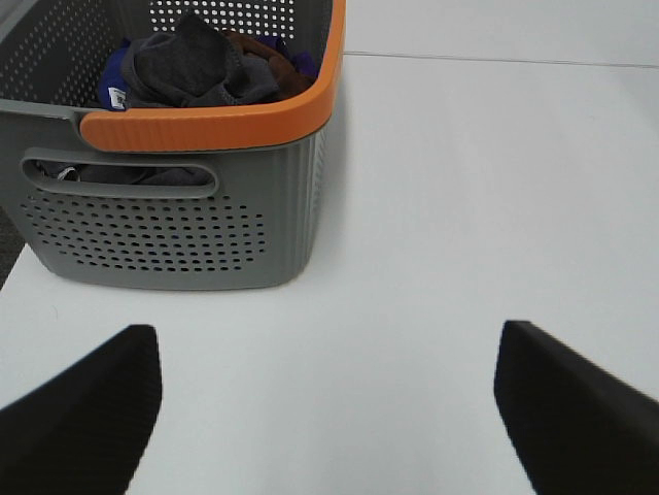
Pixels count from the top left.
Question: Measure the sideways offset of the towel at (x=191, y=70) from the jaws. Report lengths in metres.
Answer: left: 0.119

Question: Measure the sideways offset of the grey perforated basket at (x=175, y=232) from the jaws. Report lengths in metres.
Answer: left: 0.105

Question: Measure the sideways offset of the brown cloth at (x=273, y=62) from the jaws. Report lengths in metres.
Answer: left: 0.049

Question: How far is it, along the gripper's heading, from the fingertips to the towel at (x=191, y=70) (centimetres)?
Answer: 38.6

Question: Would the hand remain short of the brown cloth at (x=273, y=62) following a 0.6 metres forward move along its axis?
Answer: nope

